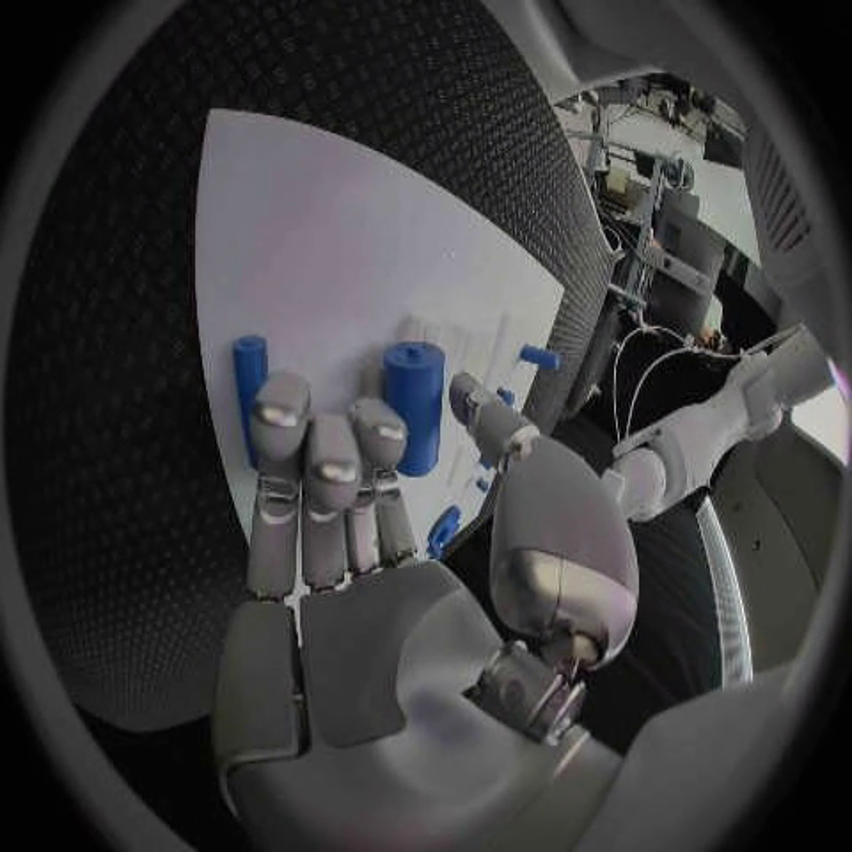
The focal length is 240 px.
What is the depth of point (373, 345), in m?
0.14
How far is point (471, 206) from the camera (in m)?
0.14
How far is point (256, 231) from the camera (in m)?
0.07
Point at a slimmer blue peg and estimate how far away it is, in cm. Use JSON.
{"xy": [249, 371], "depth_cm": 7.9}
